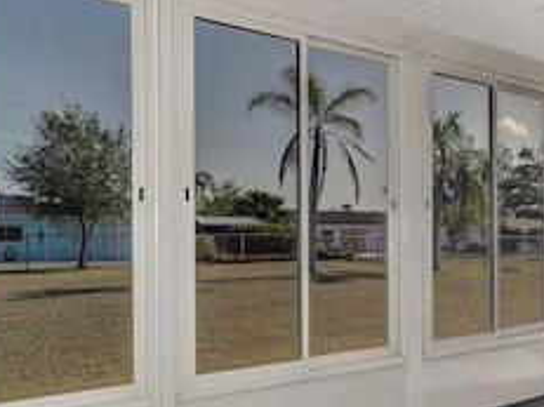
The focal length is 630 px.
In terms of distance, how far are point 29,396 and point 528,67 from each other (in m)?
4.10

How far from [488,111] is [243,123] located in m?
2.07

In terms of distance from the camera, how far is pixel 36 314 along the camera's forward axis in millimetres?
3461

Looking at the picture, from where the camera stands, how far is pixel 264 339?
3944 millimetres

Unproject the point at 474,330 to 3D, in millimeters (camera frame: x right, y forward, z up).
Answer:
(1561, 4621, -977)

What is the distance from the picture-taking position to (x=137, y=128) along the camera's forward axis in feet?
11.5

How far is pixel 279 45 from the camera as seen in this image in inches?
158

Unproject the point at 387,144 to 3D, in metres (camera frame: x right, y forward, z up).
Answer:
(0.82, 4.33, 0.40)

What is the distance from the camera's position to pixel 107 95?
11.6ft

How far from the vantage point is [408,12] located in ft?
13.8

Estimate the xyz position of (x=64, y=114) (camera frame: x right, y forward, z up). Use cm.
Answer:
(-96, 348, 43)

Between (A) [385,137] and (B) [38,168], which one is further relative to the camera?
(A) [385,137]

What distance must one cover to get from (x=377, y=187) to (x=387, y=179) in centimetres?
8

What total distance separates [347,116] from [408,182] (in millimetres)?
611

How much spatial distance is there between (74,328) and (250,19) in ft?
6.36

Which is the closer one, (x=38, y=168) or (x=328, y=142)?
(x=38, y=168)

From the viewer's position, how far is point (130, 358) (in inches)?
136

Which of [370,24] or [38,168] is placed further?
[370,24]

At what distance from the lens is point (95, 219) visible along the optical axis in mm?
3492

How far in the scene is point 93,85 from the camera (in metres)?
3.52

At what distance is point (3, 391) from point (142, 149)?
4.27 ft
